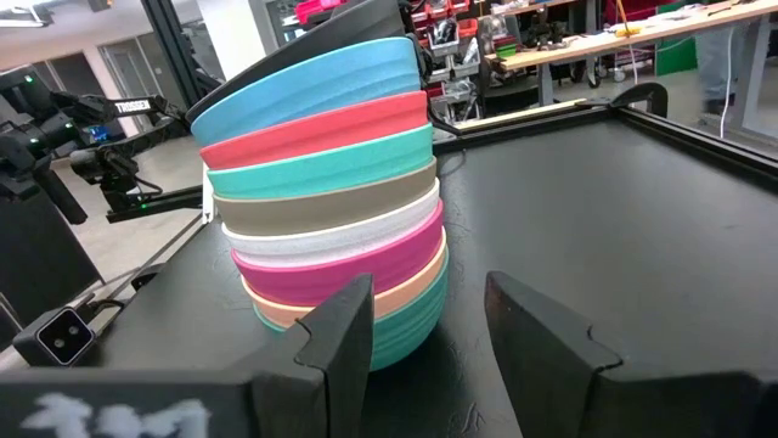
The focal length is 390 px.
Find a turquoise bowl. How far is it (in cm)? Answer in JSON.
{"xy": [404, 327], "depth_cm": 24.6}
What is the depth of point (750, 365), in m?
0.231
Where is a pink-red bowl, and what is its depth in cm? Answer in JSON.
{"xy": [296, 286], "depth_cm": 21.7}
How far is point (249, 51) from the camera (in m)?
4.719
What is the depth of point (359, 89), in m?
0.192
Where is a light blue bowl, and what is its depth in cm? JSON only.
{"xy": [366, 72], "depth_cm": 19.1}
